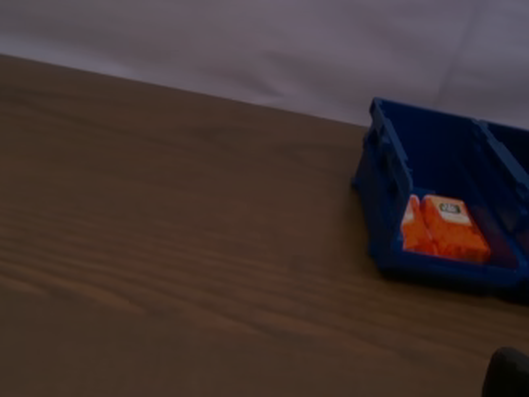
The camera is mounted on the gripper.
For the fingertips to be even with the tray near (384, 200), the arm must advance 28.8 centimetres.
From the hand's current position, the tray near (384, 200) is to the right.
